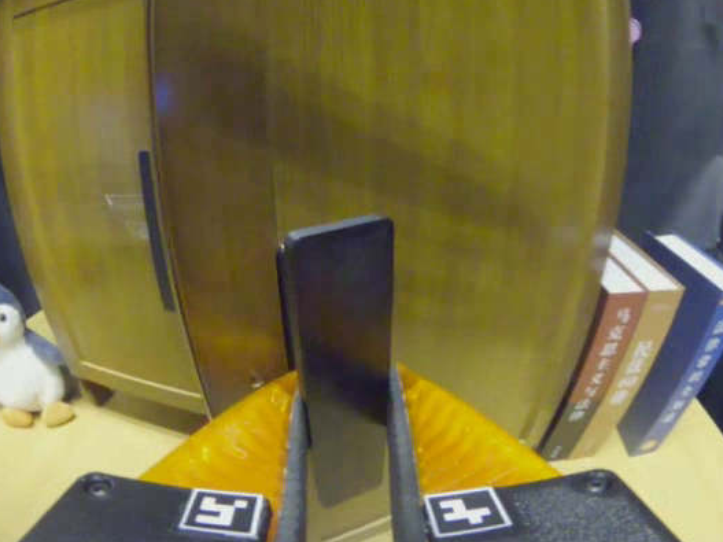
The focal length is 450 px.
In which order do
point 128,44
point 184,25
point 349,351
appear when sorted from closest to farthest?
1. point 184,25
2. point 349,351
3. point 128,44

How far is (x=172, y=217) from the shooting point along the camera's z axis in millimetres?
104

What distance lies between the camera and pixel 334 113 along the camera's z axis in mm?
114

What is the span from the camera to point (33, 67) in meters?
0.175

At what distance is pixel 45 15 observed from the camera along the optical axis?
155mm

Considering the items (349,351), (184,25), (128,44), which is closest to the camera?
(184,25)

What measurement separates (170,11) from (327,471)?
0.501 ft

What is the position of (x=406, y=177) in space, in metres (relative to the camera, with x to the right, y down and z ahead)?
(0.015, -0.033, 0.135)

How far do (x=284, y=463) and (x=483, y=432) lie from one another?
0.048 metres

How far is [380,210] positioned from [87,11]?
0.658ft

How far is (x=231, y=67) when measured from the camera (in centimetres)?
9.4

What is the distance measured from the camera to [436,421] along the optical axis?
4.29 inches

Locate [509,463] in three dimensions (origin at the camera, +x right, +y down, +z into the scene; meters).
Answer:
(0.033, 0.050, 0.087)

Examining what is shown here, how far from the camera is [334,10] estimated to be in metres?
0.100

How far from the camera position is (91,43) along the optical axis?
0.170m

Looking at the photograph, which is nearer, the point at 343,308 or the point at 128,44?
the point at 343,308

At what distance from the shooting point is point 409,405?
11.8 centimetres

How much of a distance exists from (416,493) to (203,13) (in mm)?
132

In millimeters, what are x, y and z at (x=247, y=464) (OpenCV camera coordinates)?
(-25, 51, 89)

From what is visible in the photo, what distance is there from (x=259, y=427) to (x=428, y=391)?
0.163 feet

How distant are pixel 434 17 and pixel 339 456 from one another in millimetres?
160

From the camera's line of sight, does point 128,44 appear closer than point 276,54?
No

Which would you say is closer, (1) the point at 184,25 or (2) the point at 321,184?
(1) the point at 184,25
